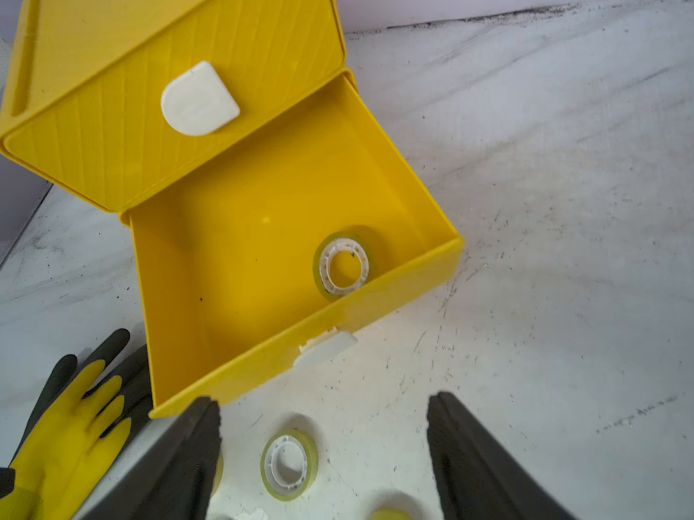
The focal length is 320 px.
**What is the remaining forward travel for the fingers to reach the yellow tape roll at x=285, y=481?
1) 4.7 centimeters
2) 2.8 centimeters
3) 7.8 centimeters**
3)

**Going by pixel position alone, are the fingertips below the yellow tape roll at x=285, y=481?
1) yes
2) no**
2)

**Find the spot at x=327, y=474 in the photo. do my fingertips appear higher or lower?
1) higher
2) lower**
1)

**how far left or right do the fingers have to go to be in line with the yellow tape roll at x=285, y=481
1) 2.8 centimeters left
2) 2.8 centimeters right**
1)

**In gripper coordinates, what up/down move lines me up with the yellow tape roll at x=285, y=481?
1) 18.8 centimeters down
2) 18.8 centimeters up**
1)

